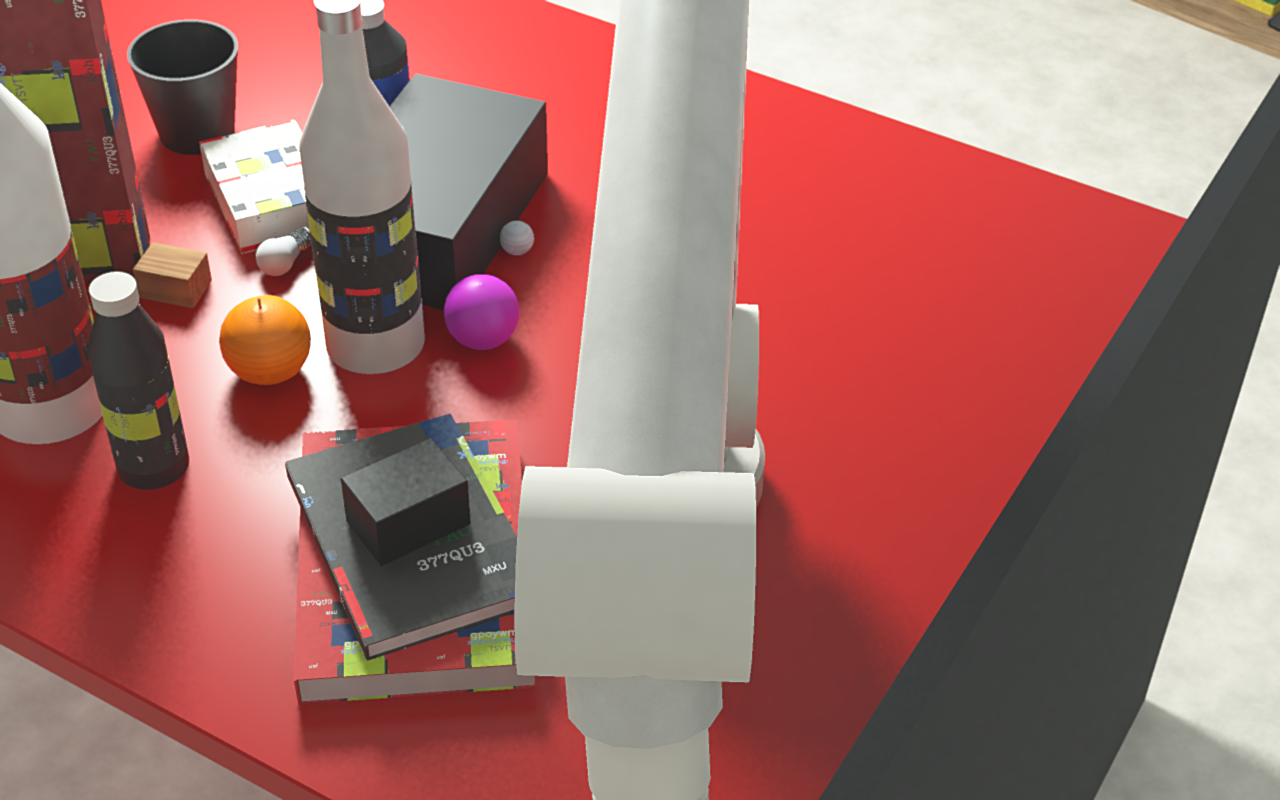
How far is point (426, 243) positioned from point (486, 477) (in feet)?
0.719

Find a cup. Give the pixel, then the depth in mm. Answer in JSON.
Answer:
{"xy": [189, 99], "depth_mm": 1606}

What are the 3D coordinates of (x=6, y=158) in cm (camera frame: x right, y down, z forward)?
(-40.7, -15.5, 124.7)

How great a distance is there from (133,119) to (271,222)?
0.748 feet

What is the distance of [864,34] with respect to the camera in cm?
290.0

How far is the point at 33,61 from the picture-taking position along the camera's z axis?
138.9 cm

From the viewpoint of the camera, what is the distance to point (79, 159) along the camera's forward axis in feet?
4.759

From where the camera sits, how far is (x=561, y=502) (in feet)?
2.806

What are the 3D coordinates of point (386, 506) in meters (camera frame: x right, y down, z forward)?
(-0.163, 0.068, 1.248)

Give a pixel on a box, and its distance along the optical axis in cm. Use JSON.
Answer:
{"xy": [258, 182], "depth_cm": 157.2}

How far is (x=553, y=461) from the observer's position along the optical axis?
4.582ft

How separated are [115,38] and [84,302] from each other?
503 mm

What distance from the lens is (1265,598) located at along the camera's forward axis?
2.106 metres

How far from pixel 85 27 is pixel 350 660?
0.498 metres

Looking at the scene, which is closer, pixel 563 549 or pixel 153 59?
pixel 563 549

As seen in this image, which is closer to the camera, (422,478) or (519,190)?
(422,478)

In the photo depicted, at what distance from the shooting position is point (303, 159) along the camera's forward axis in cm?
134.6

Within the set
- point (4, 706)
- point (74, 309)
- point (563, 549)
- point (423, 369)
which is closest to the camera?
point (563, 549)

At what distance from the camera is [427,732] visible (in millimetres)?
1222
